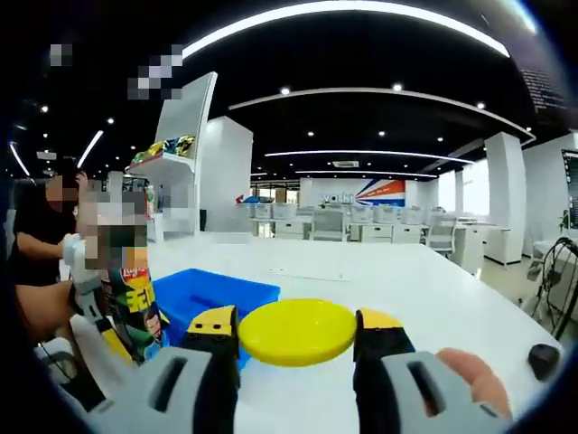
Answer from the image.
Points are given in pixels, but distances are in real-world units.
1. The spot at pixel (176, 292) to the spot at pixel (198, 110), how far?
The 3D distance between the spot at pixel (176, 292) and the spot at pixel (198, 110) comes to 1.39 m.
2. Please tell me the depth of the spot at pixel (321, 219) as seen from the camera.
Looking through the camera, the spot at pixel (321, 219) is about 2.46 m away.
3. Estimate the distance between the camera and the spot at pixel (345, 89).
The spot at pixel (345, 89) lies at roughly 2.32 m from the camera.
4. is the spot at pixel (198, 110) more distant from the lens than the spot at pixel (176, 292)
Yes.
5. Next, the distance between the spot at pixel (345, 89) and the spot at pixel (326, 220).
Measured point to point, the spot at pixel (345, 89) and the spot at pixel (326, 220) are 1.99 m apart.
